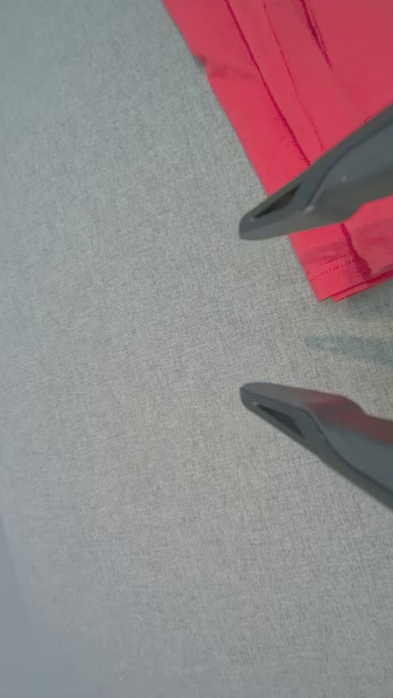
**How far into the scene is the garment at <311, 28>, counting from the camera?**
Roughly 178 mm

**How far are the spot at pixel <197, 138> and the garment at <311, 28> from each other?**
Roughly 91 mm

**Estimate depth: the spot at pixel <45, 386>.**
Roughly 299 mm

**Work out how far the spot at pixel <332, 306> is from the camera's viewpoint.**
Roughly 199 mm

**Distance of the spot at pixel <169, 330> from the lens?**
Roughly 241 mm

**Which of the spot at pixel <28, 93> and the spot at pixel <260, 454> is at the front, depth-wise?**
The spot at pixel <260, 454>

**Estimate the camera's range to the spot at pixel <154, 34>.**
Roughly 224 mm

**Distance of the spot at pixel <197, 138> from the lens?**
Roughly 219 mm

